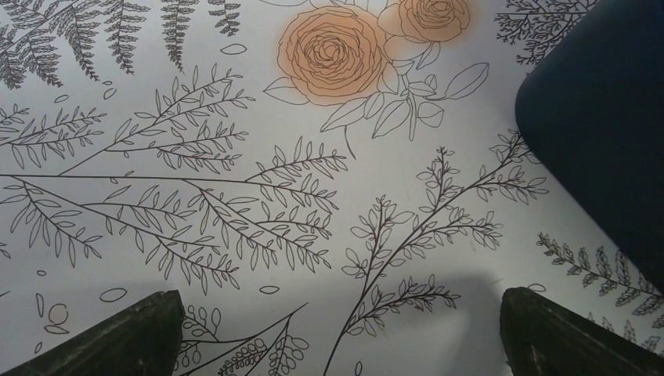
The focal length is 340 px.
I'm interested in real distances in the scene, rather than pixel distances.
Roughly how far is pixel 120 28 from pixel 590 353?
0.167 meters

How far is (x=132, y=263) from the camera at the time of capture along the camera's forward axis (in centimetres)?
10.3

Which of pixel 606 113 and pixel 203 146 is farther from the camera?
pixel 203 146

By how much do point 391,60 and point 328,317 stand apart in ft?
0.290

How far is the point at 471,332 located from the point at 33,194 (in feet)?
0.472

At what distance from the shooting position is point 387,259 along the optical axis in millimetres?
103

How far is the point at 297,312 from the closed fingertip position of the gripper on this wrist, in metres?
0.013

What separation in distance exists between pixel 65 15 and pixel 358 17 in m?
0.111

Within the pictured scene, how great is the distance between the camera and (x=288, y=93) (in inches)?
4.61

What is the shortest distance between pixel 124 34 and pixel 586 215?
0.561 ft

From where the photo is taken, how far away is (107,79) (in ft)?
0.392

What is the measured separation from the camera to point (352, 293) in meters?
0.100

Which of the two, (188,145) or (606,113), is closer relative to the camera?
(606,113)

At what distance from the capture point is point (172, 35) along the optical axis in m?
0.124

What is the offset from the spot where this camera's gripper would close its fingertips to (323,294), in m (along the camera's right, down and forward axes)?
(-0.005, -0.003, 0.005)

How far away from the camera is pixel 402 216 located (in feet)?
0.347

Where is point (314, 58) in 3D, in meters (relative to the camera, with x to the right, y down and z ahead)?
(-0.007, -0.046, 0.121)

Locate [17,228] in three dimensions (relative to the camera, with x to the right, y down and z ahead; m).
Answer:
(-0.100, 0.013, 0.107)

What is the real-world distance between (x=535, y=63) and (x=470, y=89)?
26 mm

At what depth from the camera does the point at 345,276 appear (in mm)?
102

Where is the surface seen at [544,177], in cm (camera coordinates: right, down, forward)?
(6.8, -0.3, 10.8)

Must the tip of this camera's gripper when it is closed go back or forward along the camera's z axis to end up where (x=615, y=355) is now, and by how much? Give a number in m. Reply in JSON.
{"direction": "back", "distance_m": 0.038}

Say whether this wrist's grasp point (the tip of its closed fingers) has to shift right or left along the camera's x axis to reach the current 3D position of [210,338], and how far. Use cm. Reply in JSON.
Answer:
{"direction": "left", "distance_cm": 3.8}

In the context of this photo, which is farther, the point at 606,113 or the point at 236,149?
the point at 236,149

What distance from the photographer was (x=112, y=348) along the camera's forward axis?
68 mm
